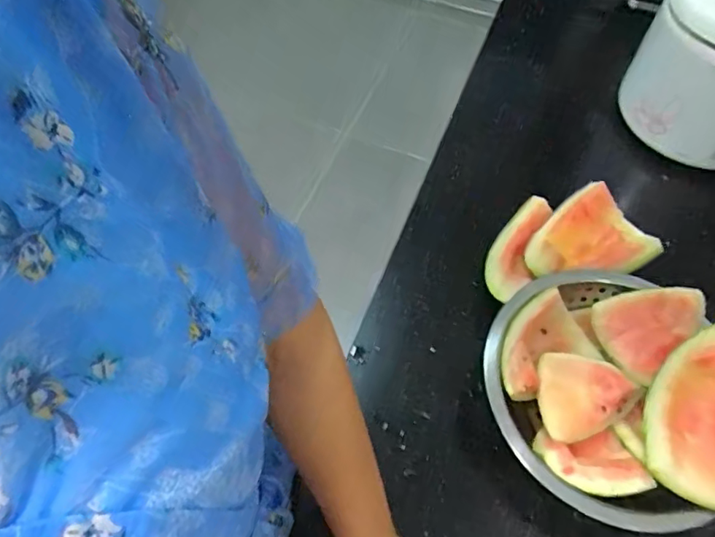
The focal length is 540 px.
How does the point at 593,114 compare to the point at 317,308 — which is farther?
the point at 593,114

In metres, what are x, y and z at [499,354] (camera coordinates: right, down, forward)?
(0.150, 0.091, 0.570)

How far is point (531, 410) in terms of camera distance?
1.979ft

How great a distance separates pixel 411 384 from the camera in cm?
61.5

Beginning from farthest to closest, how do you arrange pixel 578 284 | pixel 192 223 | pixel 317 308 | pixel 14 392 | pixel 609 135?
pixel 609 135 > pixel 578 284 > pixel 317 308 > pixel 192 223 > pixel 14 392

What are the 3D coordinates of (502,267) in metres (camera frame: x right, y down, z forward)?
(0.174, -0.001, 0.650)

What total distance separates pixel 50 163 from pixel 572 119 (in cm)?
87.5

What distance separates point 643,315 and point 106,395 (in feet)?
1.858

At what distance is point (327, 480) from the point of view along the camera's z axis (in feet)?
1.203

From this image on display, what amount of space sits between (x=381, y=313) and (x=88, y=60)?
1.561 ft

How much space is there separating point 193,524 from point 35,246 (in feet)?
0.346

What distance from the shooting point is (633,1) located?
102.9cm

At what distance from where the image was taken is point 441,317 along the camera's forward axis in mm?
644

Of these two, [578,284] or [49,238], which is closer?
[49,238]

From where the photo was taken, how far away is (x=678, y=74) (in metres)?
0.738

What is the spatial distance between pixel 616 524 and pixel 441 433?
18.4 cm

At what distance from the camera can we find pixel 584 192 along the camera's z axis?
26.89 inches

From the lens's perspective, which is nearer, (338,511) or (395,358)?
(338,511)

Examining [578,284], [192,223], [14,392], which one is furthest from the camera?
[578,284]

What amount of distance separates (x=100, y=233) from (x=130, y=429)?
0.211 ft

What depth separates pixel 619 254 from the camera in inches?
24.72

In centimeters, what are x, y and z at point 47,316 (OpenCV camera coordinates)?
(-9.1, 1.4, 15.8)

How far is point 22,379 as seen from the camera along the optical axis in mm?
154
